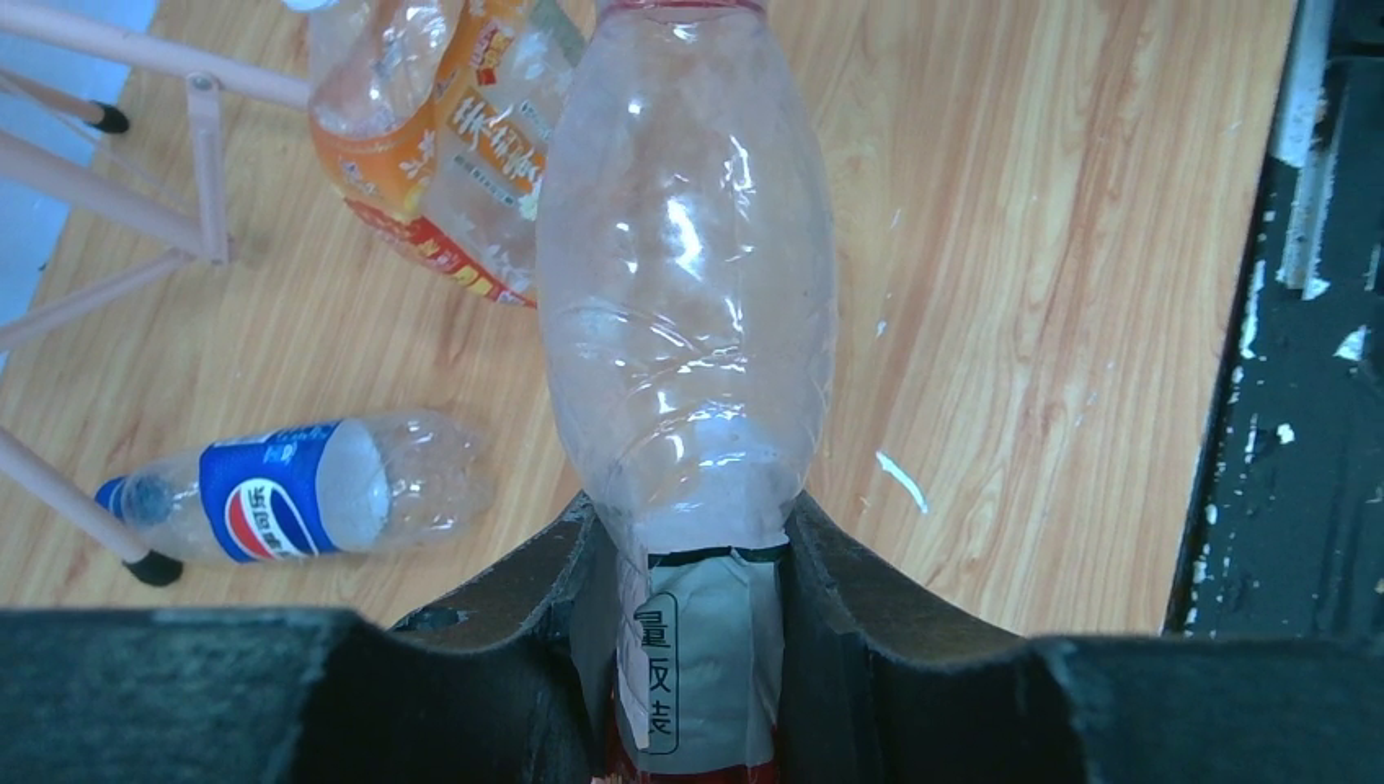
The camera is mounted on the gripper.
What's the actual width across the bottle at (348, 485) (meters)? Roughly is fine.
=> Approx. 0.06 meters.
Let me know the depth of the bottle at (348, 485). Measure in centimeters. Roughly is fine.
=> Approx. 33 centimeters.
